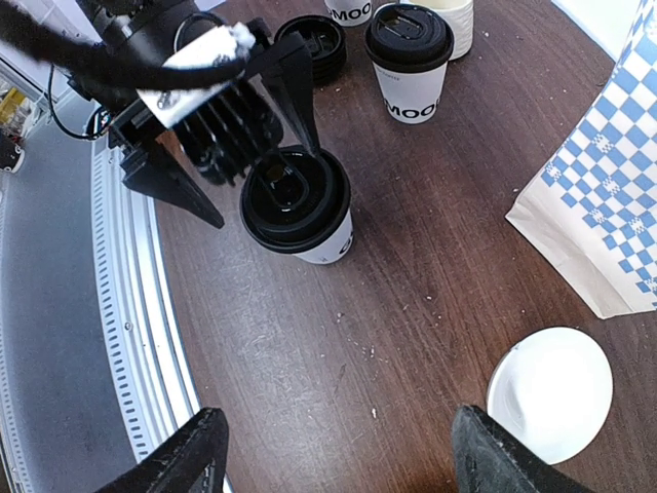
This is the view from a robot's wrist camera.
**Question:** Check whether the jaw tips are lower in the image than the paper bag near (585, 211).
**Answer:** Yes.

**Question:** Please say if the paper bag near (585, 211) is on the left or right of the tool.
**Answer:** Pretty sure it's right.

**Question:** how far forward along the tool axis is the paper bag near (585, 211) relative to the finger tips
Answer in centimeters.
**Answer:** The paper bag near (585, 211) is 14.2 centimeters ahead.

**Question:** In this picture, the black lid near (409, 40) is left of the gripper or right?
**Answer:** Right, that's it.

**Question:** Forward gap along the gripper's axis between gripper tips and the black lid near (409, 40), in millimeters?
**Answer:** 264 millimeters.

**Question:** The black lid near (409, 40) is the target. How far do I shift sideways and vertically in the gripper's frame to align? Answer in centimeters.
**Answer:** Go 6.6 centimeters to the right and 14.6 centimeters up.

